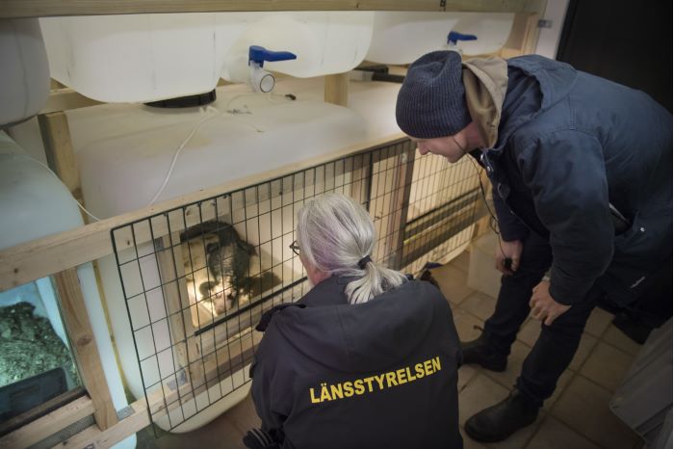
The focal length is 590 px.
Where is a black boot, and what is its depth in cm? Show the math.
Location: (502, 418)
Opposite edges: (468, 435), (534, 404)
Size in pixels = √((534 − 468)² + (435 − 404)²) = 73 px
Real size ≈ 30.2 cm
Depth = focal length × real size ÷ size in pixels = 590 × 30.2 ÷ 73 = 244.1 cm
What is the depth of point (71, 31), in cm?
161.6
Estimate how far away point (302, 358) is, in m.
1.490
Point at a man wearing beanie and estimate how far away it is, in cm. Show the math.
Location: (552, 204)
Opposite edges: (523, 57), (534, 418)
Size in pixels = √((534 − 523)² + (418 − 57)²) = 361 px
Real size ≈ 109.4 cm
Depth = focal length × real size ÷ size in pixels = 590 × 109.4 ÷ 361 = 178.8 cm
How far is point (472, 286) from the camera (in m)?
3.388
